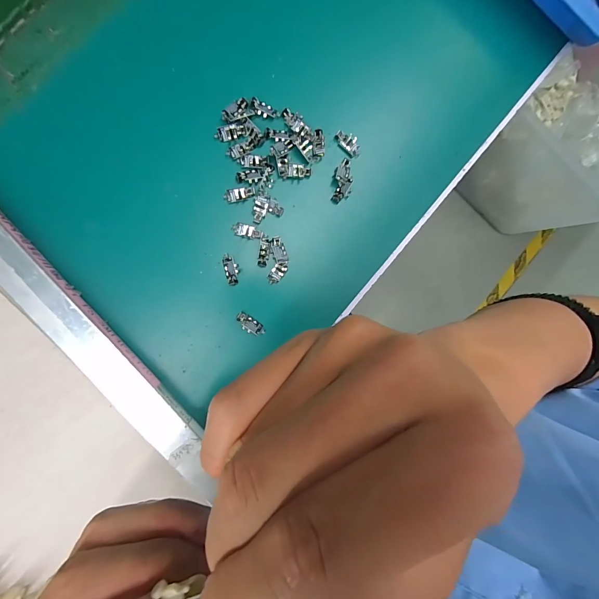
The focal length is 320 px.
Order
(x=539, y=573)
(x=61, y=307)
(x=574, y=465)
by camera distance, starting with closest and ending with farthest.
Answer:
(x=539, y=573) < (x=574, y=465) < (x=61, y=307)

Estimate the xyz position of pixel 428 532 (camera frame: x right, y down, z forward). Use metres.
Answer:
(0.026, 0.046, 0.064)

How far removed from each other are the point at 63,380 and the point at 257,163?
23.6cm

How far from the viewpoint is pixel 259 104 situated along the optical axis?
0.276 m

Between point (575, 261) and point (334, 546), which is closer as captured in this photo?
point (334, 546)

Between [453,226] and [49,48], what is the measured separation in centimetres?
106.0

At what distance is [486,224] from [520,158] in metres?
0.261

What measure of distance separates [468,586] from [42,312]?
1.031 feet

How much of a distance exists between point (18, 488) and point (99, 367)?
0.424ft

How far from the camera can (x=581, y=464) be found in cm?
17.7

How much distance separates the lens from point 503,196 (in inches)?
38.30

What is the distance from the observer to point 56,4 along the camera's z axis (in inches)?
10.21

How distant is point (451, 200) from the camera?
1.035 m

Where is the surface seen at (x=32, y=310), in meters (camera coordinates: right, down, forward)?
(-0.197, 0.008, 0.239)

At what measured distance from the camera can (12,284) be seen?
0.776 feet

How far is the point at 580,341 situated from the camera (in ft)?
0.669

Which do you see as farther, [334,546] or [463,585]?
[463,585]

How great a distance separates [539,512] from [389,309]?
915 millimetres

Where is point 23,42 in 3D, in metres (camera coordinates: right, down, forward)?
(-0.219, -0.204, 0.257)

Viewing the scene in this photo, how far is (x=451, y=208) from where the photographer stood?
1038 millimetres

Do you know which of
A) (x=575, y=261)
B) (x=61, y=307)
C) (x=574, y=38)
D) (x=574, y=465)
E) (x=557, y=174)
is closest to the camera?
(x=574, y=465)

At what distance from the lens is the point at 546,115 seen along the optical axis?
0.782 metres

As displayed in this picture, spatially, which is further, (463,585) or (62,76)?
(62,76)
